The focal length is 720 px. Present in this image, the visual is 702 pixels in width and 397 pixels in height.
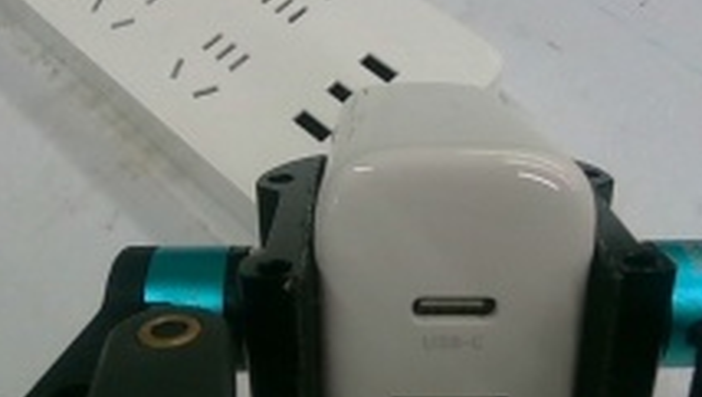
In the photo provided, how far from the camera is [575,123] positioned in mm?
239

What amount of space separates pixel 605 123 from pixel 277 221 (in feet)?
0.567

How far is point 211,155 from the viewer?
0.210m

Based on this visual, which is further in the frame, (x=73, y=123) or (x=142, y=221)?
(x=73, y=123)

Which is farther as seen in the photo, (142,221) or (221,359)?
(142,221)

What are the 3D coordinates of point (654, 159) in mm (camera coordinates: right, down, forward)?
(98, -13, 230)

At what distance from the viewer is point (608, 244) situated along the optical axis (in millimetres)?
88

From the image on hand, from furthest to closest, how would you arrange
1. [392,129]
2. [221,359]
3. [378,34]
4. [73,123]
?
[73,123], [378,34], [392,129], [221,359]

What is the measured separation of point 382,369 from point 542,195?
0.029 m

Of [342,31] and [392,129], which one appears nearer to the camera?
[392,129]

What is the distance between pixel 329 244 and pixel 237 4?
0.169m

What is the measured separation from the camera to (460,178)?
8.3cm

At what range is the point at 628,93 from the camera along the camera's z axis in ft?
0.797

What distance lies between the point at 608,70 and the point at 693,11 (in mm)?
42

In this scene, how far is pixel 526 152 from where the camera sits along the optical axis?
0.084 meters

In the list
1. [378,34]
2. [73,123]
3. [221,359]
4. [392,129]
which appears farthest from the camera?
[73,123]

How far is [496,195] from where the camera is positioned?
0.083m

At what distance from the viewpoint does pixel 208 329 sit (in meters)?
0.077

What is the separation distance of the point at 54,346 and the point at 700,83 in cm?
22.7

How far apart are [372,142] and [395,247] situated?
0.042 feet

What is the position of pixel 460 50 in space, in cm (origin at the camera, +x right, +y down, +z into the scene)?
(3.4, -4.4, 22.0)

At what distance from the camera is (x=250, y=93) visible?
21.9cm

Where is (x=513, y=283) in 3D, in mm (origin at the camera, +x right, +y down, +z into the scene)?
(20, 10, 86)
